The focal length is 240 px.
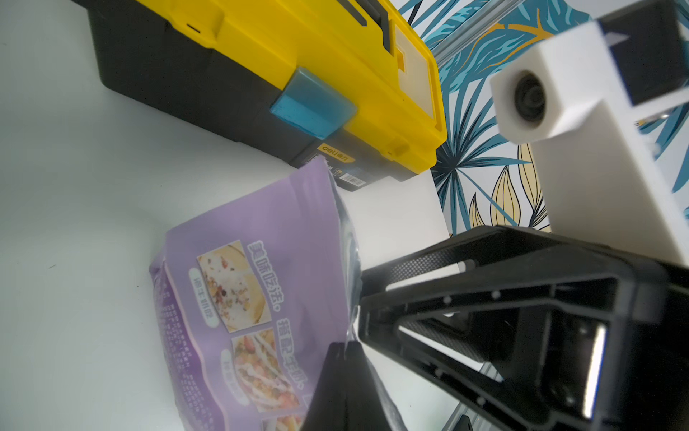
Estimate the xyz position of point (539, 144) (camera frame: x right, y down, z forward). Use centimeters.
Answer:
(8.8, -3.0, 10.8)

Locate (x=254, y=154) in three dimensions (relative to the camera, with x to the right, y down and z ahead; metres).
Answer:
(-0.120, -0.076, 0.324)

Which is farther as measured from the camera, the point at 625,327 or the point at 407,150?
the point at 407,150

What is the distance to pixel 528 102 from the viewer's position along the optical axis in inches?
4.04

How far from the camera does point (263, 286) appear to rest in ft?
0.38

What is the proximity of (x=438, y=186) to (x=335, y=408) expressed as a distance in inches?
27.72

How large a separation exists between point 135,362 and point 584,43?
13.05 inches

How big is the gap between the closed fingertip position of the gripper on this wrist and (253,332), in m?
0.05

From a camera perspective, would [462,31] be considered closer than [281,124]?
No

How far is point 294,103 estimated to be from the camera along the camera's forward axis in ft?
0.73

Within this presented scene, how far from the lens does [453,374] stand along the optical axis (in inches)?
3.51

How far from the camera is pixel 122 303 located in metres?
0.21

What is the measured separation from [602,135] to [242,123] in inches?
11.11

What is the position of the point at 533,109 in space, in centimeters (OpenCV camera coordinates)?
(7.9, -4.1, 10.0)

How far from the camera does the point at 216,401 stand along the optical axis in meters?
0.13

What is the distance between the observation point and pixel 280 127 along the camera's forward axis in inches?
10.65

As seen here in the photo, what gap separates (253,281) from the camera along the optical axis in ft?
0.38

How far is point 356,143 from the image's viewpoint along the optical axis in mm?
286

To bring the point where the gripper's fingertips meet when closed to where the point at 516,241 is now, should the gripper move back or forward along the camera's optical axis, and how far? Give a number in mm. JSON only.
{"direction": "forward", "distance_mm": 23}

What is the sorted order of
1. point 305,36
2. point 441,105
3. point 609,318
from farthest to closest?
point 441,105 → point 305,36 → point 609,318

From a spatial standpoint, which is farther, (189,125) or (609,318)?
(189,125)

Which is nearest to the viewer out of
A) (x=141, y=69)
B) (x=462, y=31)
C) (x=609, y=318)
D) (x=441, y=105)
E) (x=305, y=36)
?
(x=609, y=318)

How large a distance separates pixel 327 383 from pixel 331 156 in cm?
27.8

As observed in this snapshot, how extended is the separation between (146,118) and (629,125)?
354 millimetres

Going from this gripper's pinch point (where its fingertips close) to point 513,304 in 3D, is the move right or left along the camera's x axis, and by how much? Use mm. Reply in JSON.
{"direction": "right", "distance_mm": 56}

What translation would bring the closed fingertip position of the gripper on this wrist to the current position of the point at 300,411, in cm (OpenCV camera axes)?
(-2.2, 4.0, 2.3)

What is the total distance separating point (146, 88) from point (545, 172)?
31.8 cm
